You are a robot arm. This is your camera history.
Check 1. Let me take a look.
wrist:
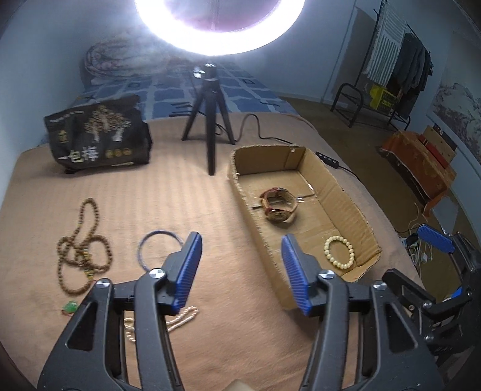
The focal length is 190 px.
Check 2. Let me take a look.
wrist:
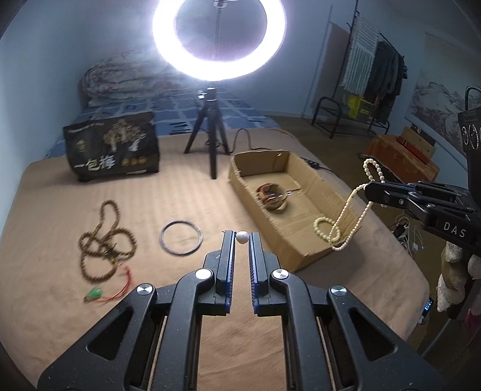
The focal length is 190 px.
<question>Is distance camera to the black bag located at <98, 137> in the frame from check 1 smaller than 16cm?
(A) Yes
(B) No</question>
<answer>B</answer>
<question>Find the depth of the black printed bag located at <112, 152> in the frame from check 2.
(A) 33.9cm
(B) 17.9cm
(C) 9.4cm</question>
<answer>A</answer>
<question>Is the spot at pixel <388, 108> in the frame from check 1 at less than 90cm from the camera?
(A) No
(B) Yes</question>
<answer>A</answer>
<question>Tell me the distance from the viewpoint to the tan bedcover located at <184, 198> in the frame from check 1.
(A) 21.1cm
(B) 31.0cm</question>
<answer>B</answer>
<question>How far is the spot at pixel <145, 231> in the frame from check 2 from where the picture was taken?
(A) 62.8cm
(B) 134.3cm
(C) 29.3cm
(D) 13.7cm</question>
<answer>C</answer>
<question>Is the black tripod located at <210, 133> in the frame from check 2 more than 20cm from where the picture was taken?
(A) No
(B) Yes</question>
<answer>B</answer>
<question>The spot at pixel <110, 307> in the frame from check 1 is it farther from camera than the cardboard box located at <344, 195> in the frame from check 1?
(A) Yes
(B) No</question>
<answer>B</answer>
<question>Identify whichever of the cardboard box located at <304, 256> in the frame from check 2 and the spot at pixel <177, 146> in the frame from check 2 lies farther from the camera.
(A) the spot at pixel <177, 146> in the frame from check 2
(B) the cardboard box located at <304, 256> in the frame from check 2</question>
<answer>A</answer>
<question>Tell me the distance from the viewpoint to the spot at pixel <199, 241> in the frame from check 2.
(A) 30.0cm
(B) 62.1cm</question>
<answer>A</answer>
